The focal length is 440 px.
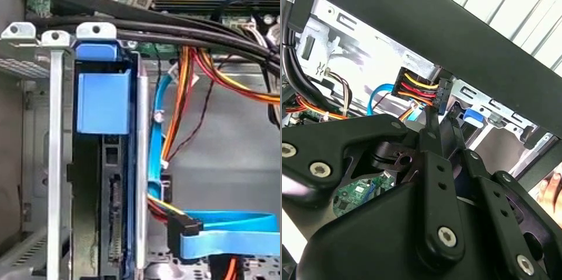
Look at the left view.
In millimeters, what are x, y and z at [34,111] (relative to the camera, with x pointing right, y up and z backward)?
(-83, 23, -349)

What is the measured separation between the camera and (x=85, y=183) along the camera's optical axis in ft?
0.64

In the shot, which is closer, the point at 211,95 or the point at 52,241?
the point at 52,241

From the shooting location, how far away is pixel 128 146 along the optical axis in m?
0.20

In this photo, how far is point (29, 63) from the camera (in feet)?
0.82

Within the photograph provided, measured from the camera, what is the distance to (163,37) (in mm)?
258

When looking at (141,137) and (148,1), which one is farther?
(148,1)

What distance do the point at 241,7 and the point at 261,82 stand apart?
62 mm

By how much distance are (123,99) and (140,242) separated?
0.215ft

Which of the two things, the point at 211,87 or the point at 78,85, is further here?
the point at 211,87

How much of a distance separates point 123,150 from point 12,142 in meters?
0.16

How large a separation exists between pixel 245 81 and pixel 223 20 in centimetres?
5.3

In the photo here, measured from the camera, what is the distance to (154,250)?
0.34m

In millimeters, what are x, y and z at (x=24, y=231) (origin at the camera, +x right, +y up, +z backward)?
(-90, -72, -349)

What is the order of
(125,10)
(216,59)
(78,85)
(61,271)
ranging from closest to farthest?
(78,85), (61,271), (125,10), (216,59)

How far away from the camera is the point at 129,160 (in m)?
0.20

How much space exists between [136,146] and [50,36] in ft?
0.20

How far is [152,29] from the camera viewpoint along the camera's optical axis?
10.15 inches

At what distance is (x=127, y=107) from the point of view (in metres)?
0.19

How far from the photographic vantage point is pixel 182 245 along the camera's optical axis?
0.19 m

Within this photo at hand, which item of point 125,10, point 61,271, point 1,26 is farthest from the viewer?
point 1,26

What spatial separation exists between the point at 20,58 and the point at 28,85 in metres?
0.12

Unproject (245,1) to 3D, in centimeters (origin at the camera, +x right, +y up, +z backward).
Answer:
(7.7, 10.1, -31.6)
